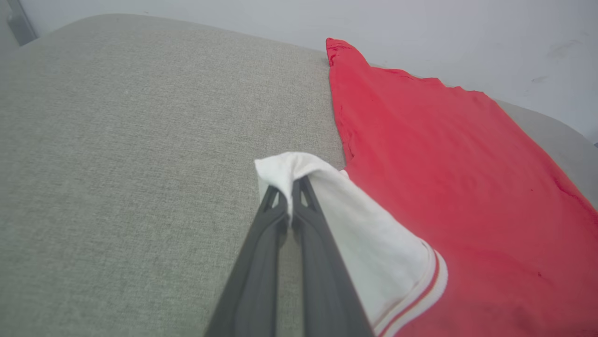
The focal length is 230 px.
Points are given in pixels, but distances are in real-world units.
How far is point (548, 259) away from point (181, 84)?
0.428 meters

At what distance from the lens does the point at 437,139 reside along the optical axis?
287 millimetres

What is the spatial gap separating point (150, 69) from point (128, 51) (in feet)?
0.193

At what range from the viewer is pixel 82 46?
0.283 meters

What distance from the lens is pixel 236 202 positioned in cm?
18.1

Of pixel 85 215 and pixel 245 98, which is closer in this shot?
pixel 85 215

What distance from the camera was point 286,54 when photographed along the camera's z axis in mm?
371

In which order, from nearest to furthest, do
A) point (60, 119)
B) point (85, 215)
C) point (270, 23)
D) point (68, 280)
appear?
1. point (68, 280)
2. point (85, 215)
3. point (60, 119)
4. point (270, 23)

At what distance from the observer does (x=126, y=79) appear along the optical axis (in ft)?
0.809

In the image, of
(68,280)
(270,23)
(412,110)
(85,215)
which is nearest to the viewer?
(68,280)

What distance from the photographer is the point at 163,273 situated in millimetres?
145

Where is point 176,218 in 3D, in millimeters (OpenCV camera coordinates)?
(-89, 42, 164)

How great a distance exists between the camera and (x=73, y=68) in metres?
0.246

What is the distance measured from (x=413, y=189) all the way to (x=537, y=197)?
18.4 centimetres

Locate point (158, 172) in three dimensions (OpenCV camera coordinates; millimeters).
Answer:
(-113, 8, 182)

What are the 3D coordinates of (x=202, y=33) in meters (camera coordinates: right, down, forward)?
(-0.156, -0.210, 0.368)

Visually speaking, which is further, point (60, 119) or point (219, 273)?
point (60, 119)

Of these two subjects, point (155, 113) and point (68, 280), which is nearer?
point (68, 280)

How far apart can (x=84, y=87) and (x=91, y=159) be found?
108mm

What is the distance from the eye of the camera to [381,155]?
0.236 meters

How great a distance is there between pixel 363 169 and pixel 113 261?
206 millimetres

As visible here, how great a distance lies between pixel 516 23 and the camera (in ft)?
1.781

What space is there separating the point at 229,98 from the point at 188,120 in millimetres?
55
